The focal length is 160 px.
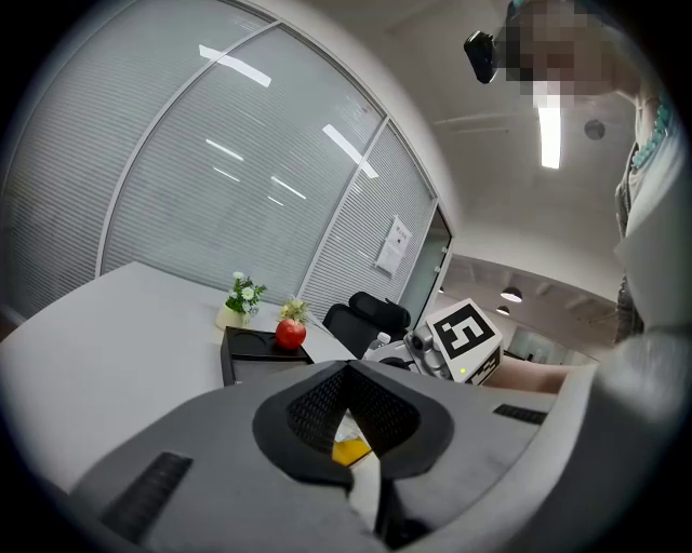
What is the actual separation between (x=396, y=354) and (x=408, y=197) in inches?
62.97

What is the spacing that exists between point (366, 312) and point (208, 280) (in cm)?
90.2

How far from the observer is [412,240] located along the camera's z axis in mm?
1635

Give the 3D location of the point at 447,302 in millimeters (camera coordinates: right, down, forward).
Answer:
(3286, 832, 4870)

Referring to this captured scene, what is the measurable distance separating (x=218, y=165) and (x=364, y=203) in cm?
94.1

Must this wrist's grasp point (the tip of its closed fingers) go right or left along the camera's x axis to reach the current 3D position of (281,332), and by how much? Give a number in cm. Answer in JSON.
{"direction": "left", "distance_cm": 17.6}

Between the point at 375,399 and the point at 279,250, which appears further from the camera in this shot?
the point at 279,250

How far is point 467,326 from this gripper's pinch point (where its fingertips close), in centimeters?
12.6

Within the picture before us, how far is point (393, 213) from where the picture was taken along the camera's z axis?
53.24 inches

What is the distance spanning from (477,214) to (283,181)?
297.7cm

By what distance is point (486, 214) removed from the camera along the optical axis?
2119 mm

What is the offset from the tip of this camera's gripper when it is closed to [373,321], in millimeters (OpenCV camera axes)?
(149, 212, 854)

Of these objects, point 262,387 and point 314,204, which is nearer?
point 262,387

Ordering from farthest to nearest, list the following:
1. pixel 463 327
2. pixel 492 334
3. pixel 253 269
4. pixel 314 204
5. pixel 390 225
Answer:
1. pixel 390 225
2. pixel 314 204
3. pixel 253 269
4. pixel 463 327
5. pixel 492 334

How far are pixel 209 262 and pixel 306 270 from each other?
1.806ft

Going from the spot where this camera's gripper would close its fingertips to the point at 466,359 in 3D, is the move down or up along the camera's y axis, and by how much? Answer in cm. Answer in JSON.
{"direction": "down", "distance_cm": 2.5}

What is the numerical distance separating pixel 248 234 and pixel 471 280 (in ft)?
17.653

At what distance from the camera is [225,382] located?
0.257 m

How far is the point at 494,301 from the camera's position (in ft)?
12.024

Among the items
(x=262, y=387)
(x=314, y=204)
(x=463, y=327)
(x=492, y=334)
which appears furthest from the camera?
(x=314, y=204)

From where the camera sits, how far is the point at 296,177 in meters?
0.808

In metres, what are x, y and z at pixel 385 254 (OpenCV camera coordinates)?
(0.335, -0.209, 1.411)

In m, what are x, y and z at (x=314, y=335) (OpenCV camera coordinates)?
(-0.161, 0.276, 0.747)

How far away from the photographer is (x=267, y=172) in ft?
2.326

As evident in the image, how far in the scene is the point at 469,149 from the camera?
1701mm

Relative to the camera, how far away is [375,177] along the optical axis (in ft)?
3.714

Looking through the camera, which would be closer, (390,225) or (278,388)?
(278,388)
